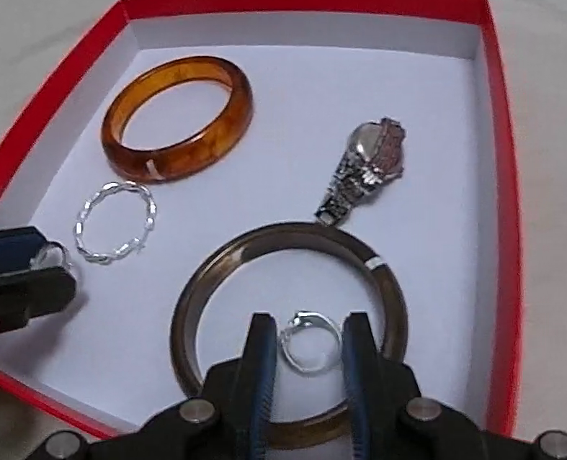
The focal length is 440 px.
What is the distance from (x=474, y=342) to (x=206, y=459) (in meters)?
0.09

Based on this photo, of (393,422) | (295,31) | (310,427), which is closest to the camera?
(393,422)

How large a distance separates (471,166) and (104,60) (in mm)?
200

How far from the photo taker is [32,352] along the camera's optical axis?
0.502 feet

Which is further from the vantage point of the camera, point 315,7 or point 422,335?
point 315,7

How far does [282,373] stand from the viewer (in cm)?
13.4

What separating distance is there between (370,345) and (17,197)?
17.2cm

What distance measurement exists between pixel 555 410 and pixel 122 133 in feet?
0.71

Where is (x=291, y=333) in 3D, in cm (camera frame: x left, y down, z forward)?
(-0.2, 3.4, 14.0)

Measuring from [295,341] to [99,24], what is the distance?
0.654 ft

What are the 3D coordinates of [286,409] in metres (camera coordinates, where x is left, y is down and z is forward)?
(0.000, 0.055, 0.128)

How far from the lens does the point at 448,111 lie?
0.18m

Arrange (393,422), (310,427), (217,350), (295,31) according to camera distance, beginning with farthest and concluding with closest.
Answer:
(295,31) > (217,350) > (310,427) > (393,422)

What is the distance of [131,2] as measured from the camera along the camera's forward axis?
0.730 feet

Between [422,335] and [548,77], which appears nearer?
[422,335]

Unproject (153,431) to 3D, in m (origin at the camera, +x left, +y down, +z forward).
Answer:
(0.025, 0.038, 0.074)

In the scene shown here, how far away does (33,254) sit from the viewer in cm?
15.7

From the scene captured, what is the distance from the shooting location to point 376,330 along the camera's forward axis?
13.6 cm

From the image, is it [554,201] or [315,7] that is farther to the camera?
[315,7]

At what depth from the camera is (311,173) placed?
177 mm

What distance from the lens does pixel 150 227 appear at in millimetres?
174

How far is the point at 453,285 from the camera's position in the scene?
139mm
